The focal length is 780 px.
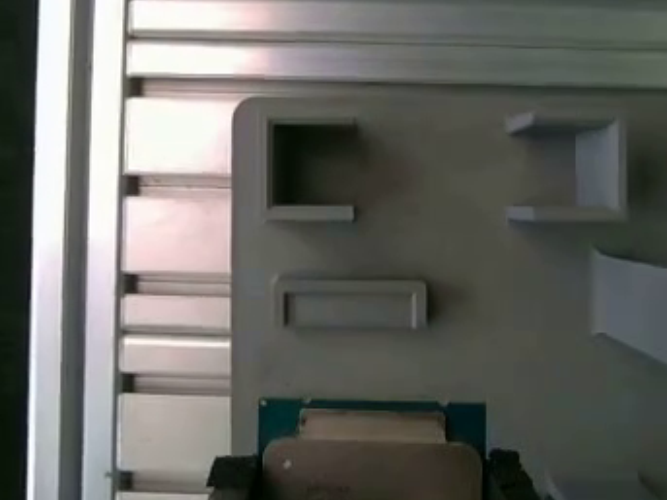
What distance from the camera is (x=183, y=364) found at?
0.32m

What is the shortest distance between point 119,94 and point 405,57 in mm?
116

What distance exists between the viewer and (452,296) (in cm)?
30.4

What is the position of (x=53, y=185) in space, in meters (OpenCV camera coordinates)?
(-0.113, -0.026, 0.308)

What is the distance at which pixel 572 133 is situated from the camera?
0.934 feet

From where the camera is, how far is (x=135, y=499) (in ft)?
1.04

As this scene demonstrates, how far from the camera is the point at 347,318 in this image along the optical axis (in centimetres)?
29.6

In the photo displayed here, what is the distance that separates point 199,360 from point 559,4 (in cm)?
20.3

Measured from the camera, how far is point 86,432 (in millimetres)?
316

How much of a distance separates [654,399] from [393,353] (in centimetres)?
10.3

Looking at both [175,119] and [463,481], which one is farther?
[175,119]

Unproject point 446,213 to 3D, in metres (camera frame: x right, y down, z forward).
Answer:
(0.044, -0.015, 0.302)

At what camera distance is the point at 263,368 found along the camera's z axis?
305 mm

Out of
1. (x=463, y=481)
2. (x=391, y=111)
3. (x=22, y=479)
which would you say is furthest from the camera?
(x=22, y=479)

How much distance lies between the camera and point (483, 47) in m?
0.30

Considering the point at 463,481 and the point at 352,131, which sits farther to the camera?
the point at 352,131

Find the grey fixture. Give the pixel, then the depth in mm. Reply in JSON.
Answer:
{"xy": [483, 353], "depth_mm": 306}

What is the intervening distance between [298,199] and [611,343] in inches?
5.29
